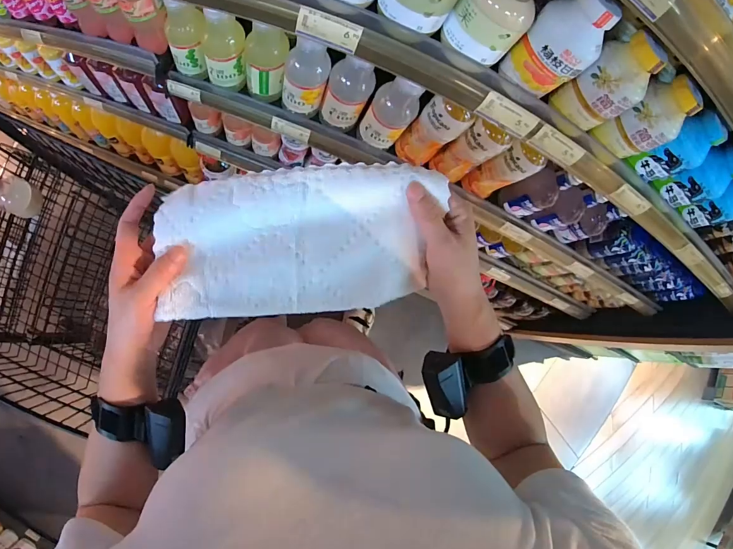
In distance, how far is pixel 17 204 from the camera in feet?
1.502

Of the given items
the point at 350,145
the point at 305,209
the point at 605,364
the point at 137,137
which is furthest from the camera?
the point at 605,364

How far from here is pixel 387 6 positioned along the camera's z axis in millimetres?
296

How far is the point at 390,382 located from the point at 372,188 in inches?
10.24

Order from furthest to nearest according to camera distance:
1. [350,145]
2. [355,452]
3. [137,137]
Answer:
1. [137,137]
2. [350,145]
3. [355,452]

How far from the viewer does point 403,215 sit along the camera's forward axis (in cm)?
31.1

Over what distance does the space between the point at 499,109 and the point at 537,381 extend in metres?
1.480

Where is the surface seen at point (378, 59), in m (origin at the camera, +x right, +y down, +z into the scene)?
(0.020, -0.215, 0.350)

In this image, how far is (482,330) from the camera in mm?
336

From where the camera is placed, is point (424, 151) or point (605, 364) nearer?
point (424, 151)

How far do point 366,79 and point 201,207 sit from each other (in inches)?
12.04

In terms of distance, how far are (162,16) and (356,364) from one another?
0.545 meters

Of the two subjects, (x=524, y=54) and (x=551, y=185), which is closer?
(x=524, y=54)

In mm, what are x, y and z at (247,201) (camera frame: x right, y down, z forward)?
(-94, -58, 294)

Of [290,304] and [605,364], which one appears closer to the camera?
[290,304]

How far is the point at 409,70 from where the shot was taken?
0.352 metres

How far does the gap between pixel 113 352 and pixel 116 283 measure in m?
0.062

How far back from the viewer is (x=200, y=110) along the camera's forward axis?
66.9 cm

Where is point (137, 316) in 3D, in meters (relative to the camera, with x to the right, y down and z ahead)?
(-0.181, 0.038, 0.272)

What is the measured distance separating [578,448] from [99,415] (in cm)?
188.6

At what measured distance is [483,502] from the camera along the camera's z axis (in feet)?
0.709

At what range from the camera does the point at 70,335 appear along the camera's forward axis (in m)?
0.549

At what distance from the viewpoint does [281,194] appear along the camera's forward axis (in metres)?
0.297
